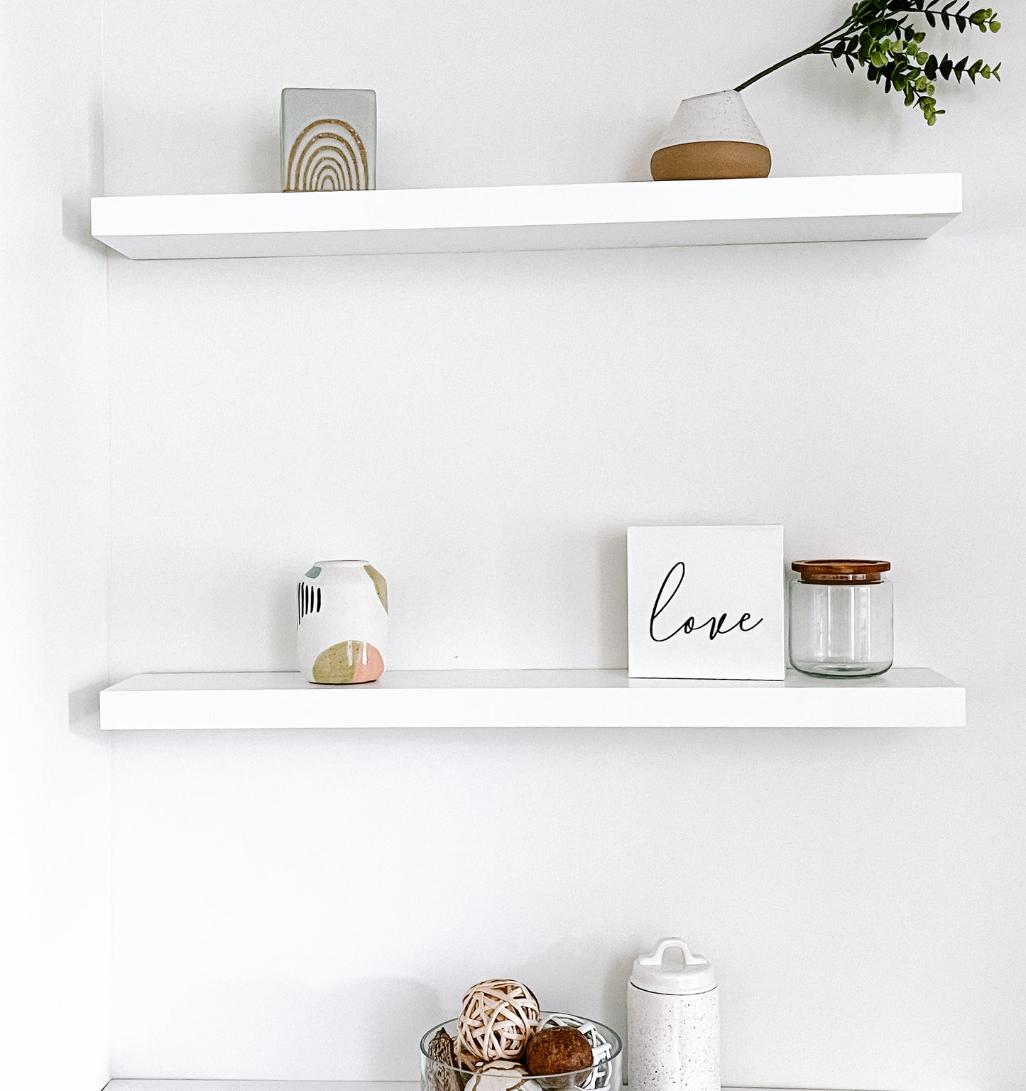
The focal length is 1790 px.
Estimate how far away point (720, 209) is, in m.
2.182
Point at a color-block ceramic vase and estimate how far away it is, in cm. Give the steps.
Pixel: (342, 622)
Endpoints: (341, 684), (342, 561)
Apparent size = √((342 - 341)² + (684 - 561)²) = 123 px
True size ≈ 15.5 cm
Distance = focal length · true size / apparent size = 1790 · 15.5 / 123 = 225.6 cm
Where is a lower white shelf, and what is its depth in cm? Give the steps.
Pixel: (525, 700)
Endpoints: (101, 700), (964, 700)
Apparent size = 964 - 101 = 863 px
True size ≈ 107.3 cm
Distance = focal length · true size / apparent size = 1790 · 107.3 / 863 = 222.6 cm
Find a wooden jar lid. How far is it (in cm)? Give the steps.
Pixel: (841, 571)
Endpoints: (795, 571), (890, 570)
Apparent size = √((890 - 795)² + (571 - 570)²) = 95 px
True size ≈ 11.8 cm
Distance = focal length · true size / apparent size = 1790 · 11.8 / 95 = 222.3 cm
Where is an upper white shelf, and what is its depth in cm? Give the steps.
Pixel: (531, 214)
Endpoints: (93, 227), (956, 207)
Apparent size = √((956 - 93)² + (227 - 207)²) = 863 px
True size ≈ 106.4 cm
Distance = focal length · true size / apparent size = 1790 · 106.4 / 863 = 220.7 cm
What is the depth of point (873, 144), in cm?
233.9
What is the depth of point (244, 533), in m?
2.409
